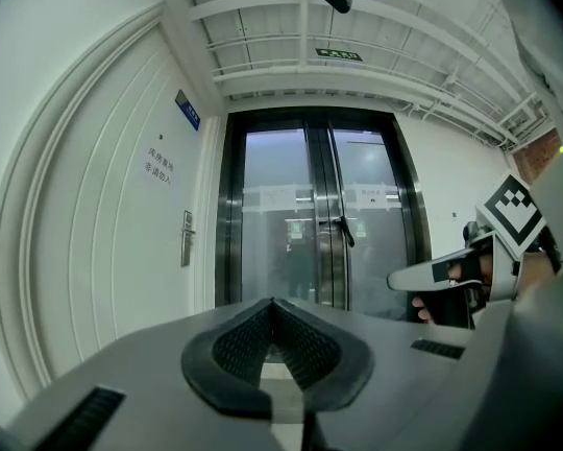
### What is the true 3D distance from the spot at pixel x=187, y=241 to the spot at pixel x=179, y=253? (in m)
0.086 m

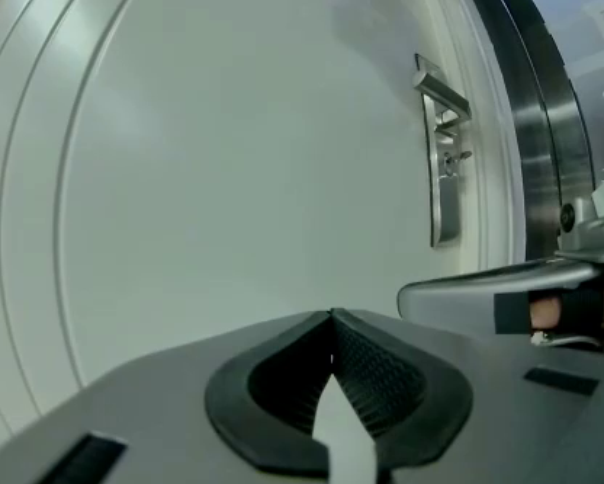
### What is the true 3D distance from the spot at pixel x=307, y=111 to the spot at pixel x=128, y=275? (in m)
0.218 m

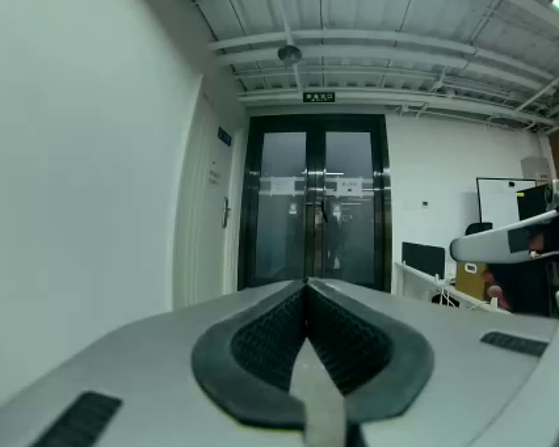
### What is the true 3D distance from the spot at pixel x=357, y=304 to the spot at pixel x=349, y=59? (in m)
2.324 m

